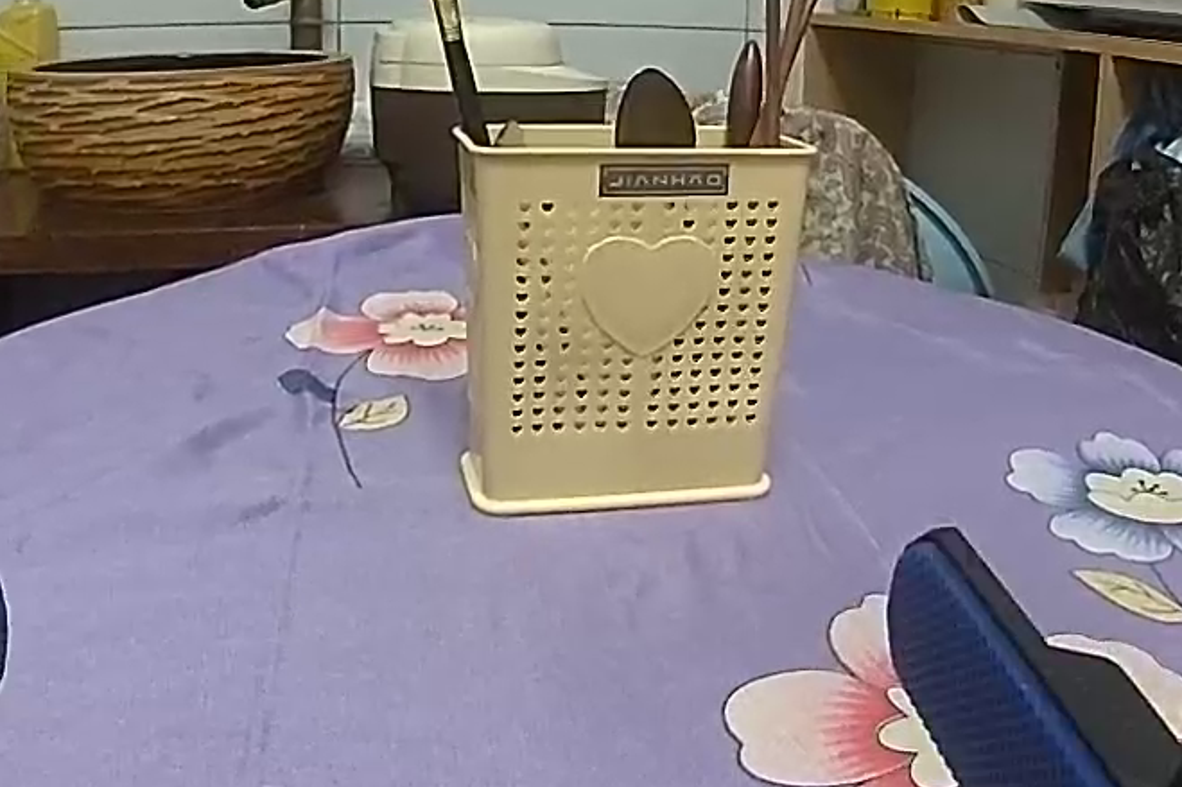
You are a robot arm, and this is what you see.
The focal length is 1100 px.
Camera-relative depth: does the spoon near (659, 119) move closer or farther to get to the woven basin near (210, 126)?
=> farther
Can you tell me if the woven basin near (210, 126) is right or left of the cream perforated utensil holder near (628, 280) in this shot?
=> left
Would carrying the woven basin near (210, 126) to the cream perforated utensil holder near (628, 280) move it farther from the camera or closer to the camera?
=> closer
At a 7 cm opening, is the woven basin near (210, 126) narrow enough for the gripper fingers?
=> Nope
